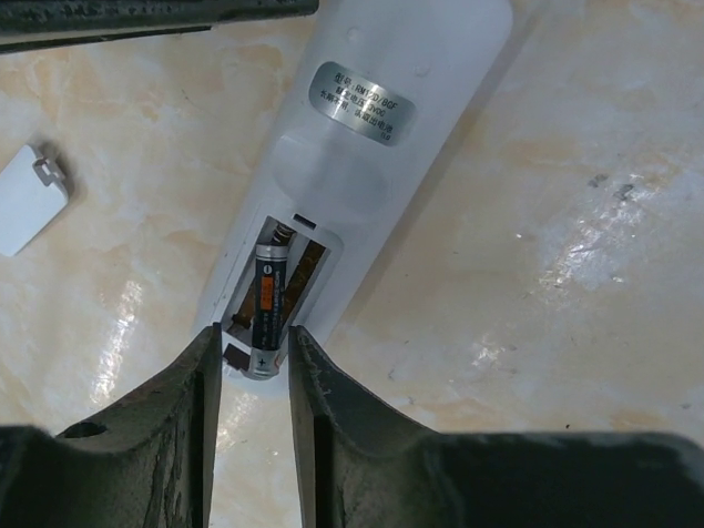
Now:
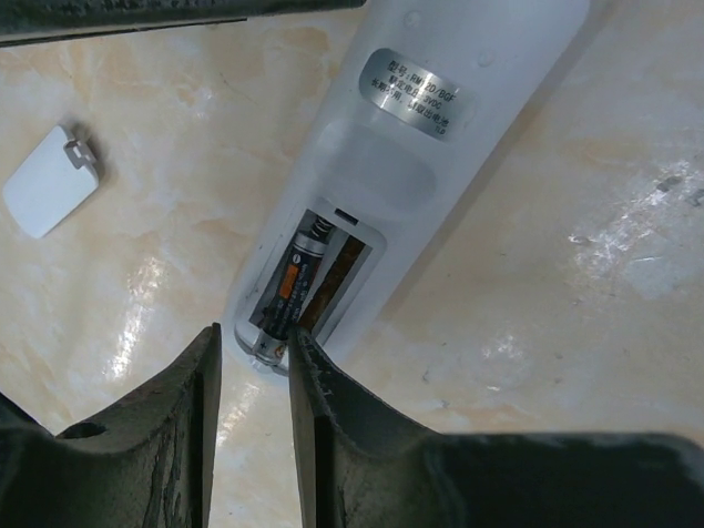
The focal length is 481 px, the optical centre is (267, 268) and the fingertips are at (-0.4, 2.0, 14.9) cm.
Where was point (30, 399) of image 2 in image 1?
[6, 419]
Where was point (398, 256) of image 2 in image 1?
[356, 258]
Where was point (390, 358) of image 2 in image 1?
[357, 358]
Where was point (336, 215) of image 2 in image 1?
[295, 221]
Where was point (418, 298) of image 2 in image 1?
[380, 299]
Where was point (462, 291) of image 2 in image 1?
[420, 289]
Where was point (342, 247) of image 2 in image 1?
[303, 251]
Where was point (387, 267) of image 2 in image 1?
[346, 269]
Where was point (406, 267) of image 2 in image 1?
[364, 268]
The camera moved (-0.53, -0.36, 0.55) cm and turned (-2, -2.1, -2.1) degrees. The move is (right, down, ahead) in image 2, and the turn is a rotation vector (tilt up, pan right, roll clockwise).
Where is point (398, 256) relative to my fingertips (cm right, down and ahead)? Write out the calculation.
In image 1: (356, 258)
Lens distortion: small
Corrected for the turn = (356, 258) rotated by (2, 2.1, 2.1) degrees = (375, 245)
Shift in x = 375 - 398 = -23 px
Pixels from centre = 375 - 267 = 108 px
Depth = (focal length · move right - pixels from centre · move ahead) / shift = (481 · (-0.53) - 108 · 0.55) / (-23) = (-254.93 - 59.4) / (-23) = -314.33 / (-23) = 13.7 cm
Right of the camera = (x - centre x) · depth / focal length = (398 - 267) · 13.7 / 481 = 3.7 cm
Down from the camera = (y - centre y) · depth / focal length = (256 - 268) · 13.7 / 481 = -0.3 cm
From the fingertips = (right, down, depth) - fingertips = (3.7, -0.3, 13.7) - (-0.4, 2.0, 14.9) = (4.1, -2.3, -1.2) cm
Would the fingertips close on that exact spot? no
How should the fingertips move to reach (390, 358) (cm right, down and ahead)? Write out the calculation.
In image 1: (357, 358)
Lens distortion: small
Corrected for the turn = (357, 358) rotated by (2, 2.1, 2.1) degrees = (372, 345)
Shift in x = 372 - 390 = -18 px
Pixels from centre = 372 - 267 = 105 px
Depth = (focal length · move right - pixels from centre · move ahead) / shift = (481 · (-0.53) - 105 · 0.55) / (-18) = (-254.93 - 57.75) / (-18) = -312.68 / (-18) = 17.4 cm
Right of the camera = (x - centre x) · depth / focal length = (390 - 267) · 17.4 / 481 = 4.4 cm
Down from the camera = (y - centre y) · depth / focal length = (358 - 268) · 17.4 / 481 = 3.3 cm
From the fingertips = (right, down, depth) - fingertips = (4.4, 3.3, 17.4) - (-0.4, 2.0, 14.9) = (4.8, 1.3, 2.5) cm
Would the fingertips close on that exact spot? no
